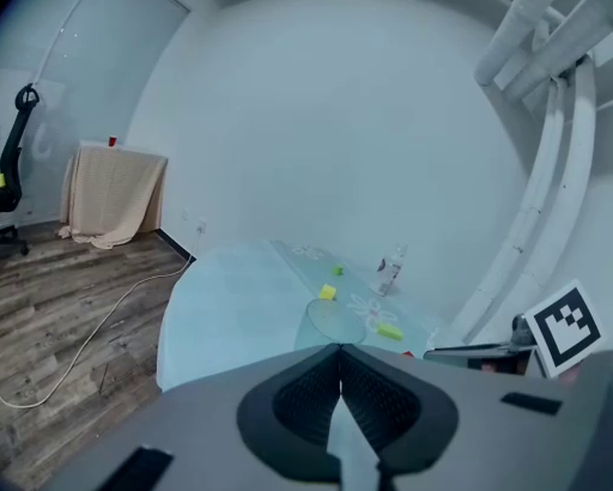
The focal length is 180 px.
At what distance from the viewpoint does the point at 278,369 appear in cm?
7.2

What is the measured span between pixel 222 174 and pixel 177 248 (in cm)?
81.0

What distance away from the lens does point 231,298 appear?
302mm

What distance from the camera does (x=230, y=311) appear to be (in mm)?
274

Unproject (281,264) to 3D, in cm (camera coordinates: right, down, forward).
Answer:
(-6.9, 5.2, 50.8)

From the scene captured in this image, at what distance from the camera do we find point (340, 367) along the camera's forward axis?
9.1cm

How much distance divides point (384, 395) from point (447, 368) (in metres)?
0.03

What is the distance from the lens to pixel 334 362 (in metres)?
0.09

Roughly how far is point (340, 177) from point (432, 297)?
0.81 metres

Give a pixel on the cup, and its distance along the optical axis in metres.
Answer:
[335,323], 0.211 metres

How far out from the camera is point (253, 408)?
0.04 meters

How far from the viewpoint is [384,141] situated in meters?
0.80

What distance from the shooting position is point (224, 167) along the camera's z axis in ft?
3.85

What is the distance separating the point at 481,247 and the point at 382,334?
32.61 inches

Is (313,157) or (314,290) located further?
(313,157)

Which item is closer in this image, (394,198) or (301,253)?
(301,253)

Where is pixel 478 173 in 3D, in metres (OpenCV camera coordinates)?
(0.847, -0.391, 0.642)

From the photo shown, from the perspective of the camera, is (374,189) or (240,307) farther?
(374,189)
